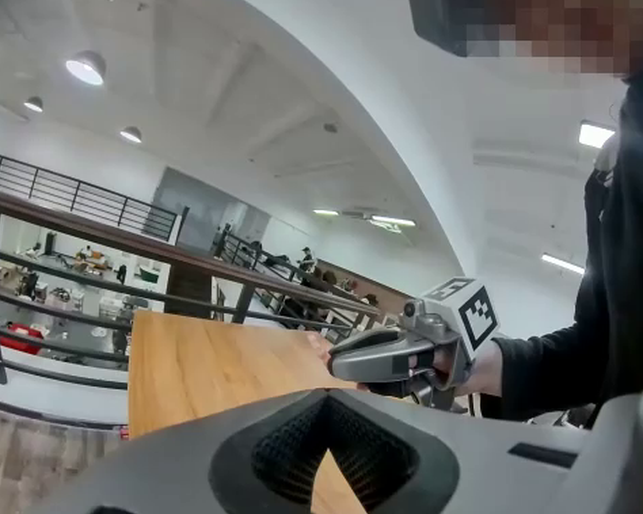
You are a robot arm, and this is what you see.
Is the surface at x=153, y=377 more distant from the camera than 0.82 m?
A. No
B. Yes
A.
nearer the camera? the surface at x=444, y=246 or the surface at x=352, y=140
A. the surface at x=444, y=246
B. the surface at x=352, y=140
A.
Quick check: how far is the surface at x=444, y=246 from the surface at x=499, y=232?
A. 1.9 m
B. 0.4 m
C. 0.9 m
A.
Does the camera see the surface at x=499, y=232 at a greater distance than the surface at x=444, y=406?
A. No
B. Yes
B.
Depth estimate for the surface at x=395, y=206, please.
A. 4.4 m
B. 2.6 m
A.
